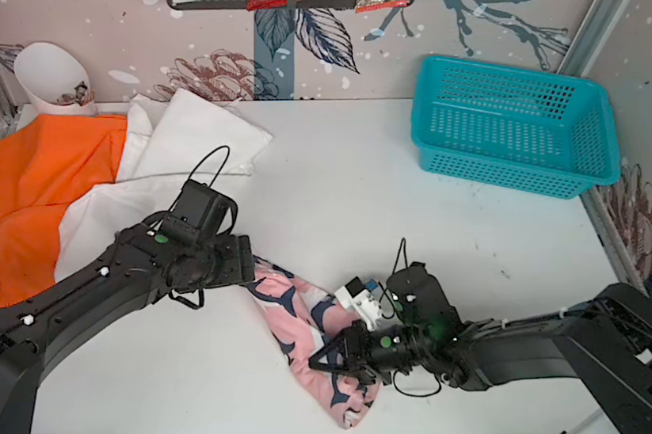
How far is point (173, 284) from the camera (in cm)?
64.2
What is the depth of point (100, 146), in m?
1.095
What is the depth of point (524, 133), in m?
1.180
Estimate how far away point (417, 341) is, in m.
0.745
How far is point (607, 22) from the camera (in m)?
1.084
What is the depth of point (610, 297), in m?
0.523
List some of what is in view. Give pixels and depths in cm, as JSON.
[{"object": "teal plastic basket", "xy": [544, 135], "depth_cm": 117.4}]
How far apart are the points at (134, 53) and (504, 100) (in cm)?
77.1
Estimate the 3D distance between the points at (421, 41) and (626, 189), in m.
0.470
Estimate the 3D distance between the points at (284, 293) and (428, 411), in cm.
27.1
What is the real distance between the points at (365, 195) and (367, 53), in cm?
31.8
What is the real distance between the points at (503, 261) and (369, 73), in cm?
46.9
